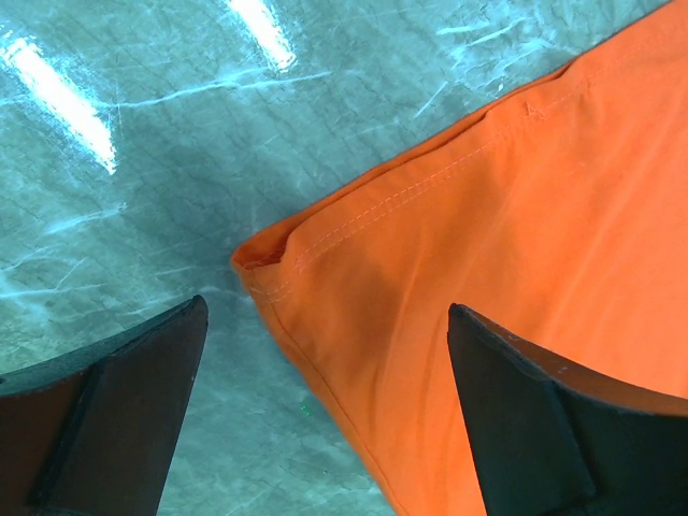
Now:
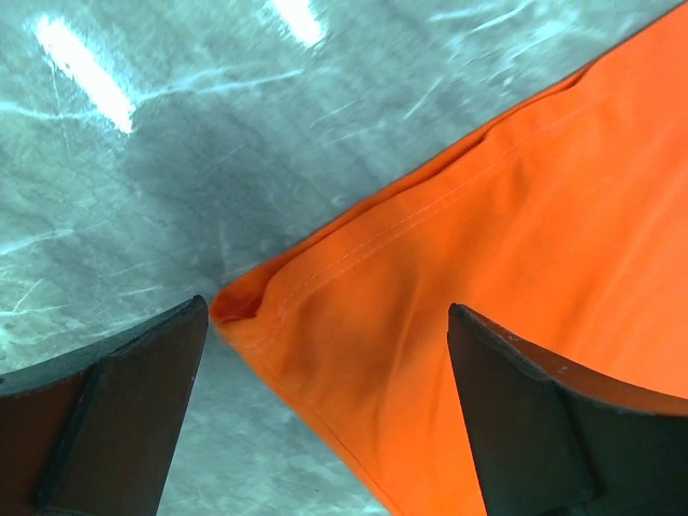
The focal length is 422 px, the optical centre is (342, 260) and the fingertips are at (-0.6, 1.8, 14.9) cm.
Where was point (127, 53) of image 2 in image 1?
[181, 51]
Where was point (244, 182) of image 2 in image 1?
[276, 169]
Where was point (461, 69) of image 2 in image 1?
[462, 75]
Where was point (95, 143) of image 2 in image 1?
[146, 130]
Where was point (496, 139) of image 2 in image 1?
[494, 119]
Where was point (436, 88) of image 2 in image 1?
[442, 91]
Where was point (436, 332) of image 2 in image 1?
[434, 299]
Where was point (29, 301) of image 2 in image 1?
[71, 279]
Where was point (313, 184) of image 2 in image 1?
[336, 172]
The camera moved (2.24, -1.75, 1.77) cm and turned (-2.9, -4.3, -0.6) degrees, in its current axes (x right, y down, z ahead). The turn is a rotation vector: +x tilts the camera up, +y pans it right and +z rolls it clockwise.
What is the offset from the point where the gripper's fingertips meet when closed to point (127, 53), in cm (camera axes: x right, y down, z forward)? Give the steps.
Same point in image 1: (181, 51)
Lens distortion: small
Corrected for the turn = (181, 51) rotated by (2.9, 4.3, 0.6) degrees = (215, 28)
Shift in x = 215 − 127 = 88 px
Pixels from centre = 215 − 342 = -127 px
Depth = (focal length × move right − pixels from centre × move ahead) / shift = (422 × 2.24 − (-127) × 1.77) / 88 = (945.28 − (-224.79)) / 88 = 1170.07 / 88 = 13.3 cm
Right of the camera = (x − centre x) × depth / focal length = (127 − 342) × 13.3 / 422 = -6.8 cm
Down from the camera = (y − centre y) × depth / focal length = (53 − 260) × 13.3 / 422 = -6.5 cm
Offset = (right, down, depth) − fingertips = (-6.8, -6.5, 13.3) − (-0.6, 1.8, 14.9) = (-6.2, -8.3, -1.6) cm
Between the fingers? no
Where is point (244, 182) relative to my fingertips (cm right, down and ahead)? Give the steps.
Same point in image 1: (276, 169)
Lens distortion: small
Corrected for the turn = (276, 169) rotated by (2.9, 4.3, 0.6) degrees = (309, 147)
Shift in x = 309 − 244 = 65 px
Pixels from centre = 309 − 342 = -33 px
Depth = (focal length × move right − pixels from centre × move ahead) / shift = (422 × 2.24 − (-33) × 1.77) / 65 = (945.28 − (-58.41)) / 65 = 1003.69 / 65 = 15.4 cm
Right of the camera = (x − centre x) × depth / focal length = (244 − 342) × 15.4 / 422 = -3.6 cm
Down from the camera = (y − centre y) × depth / focal length = (182 − 260) × 15.4 / 422 = -2.8 cm
Offset = (right, down, depth) − fingertips = (-3.6, -2.8, 15.4) − (-0.6, 1.8, 14.9) = (-3.0, -4.6, 0.5) cm
Between the fingers? no
